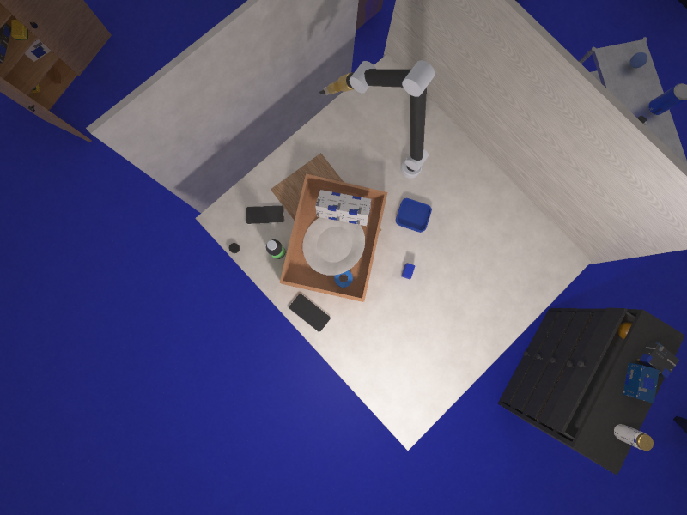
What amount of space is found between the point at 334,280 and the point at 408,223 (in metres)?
0.35

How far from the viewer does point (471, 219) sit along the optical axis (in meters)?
1.45

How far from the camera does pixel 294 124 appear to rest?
186.9 centimetres

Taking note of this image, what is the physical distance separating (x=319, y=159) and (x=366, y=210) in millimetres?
311

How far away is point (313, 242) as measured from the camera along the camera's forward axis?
140.6 cm

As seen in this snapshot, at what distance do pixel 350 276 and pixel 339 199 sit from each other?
28.0 cm

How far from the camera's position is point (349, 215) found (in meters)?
1.32

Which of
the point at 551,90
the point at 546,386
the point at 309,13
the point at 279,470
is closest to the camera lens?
the point at 551,90

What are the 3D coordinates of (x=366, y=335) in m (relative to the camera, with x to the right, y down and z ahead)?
(0.082, 0.281, 1.381)

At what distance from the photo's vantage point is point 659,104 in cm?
148.7

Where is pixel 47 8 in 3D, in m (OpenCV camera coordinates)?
(-1.482, -1.250, 1.917)

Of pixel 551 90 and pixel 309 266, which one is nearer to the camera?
pixel 551 90

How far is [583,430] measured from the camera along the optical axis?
59.00 inches

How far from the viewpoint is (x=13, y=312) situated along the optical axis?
2102 millimetres

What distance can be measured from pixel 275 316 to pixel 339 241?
943 mm

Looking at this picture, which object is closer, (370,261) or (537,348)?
(370,261)

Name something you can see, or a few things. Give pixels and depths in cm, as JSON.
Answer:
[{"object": "bottle", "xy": [276, 249], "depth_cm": 126.2}, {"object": "phone", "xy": [264, 215], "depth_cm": 141.1}, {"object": "plate", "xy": [333, 245], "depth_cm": 138.5}]

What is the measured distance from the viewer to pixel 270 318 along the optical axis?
215.6 centimetres
